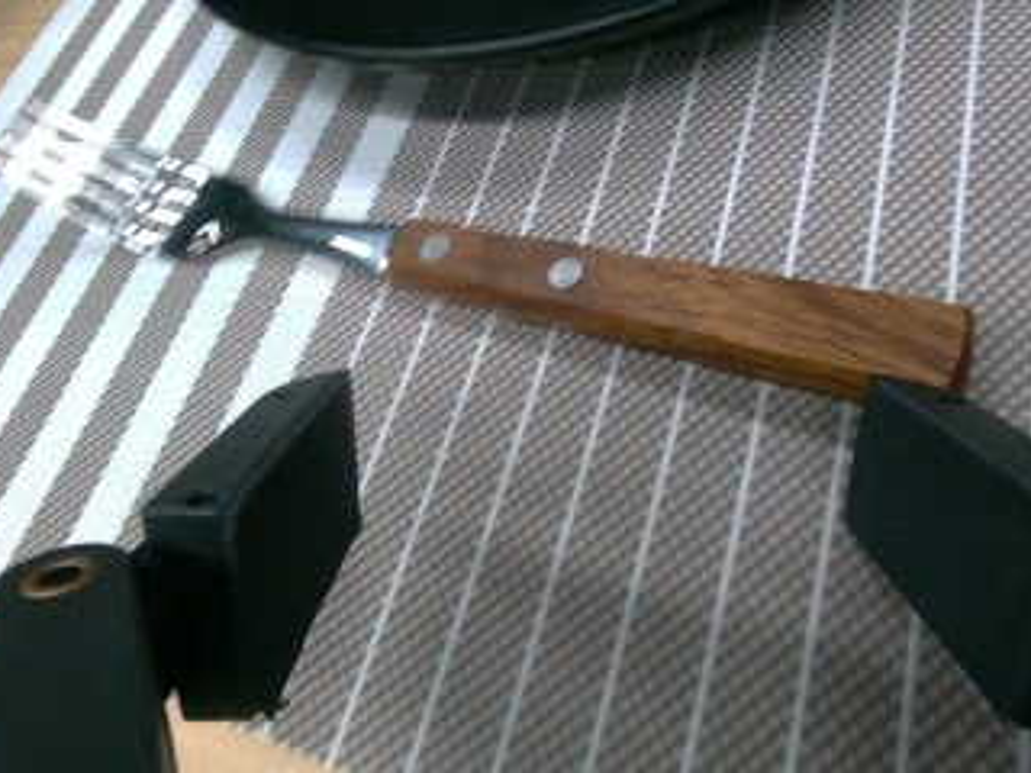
Would you mind estimating how wide the wooden handle located at x=803, y=333 is? Answer: 15 mm
What depth does the camera see the wooden handle located at x=803, y=333 at? Answer: 104 mm
How long would the wooden handle located at x=803, y=333 be if I held it up to a ruler? Answer: 95 mm
